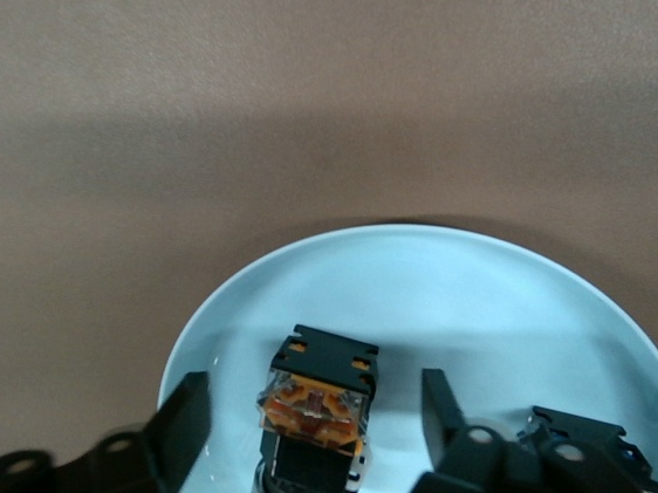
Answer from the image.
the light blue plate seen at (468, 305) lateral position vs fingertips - 0.05 m to the right
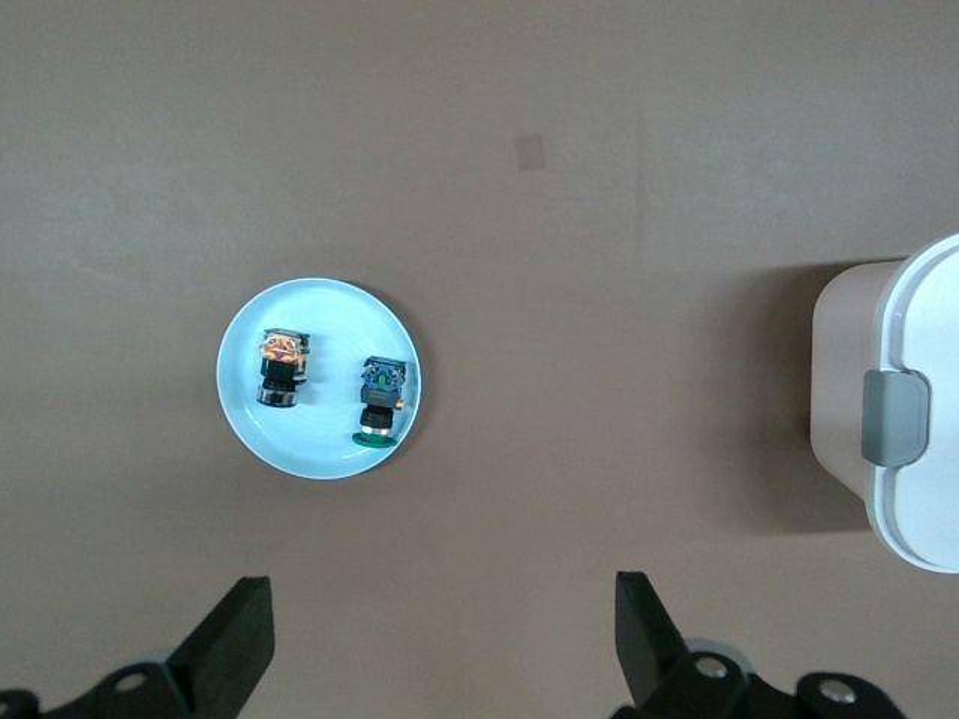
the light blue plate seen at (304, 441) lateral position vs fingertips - 0.16 m to the left
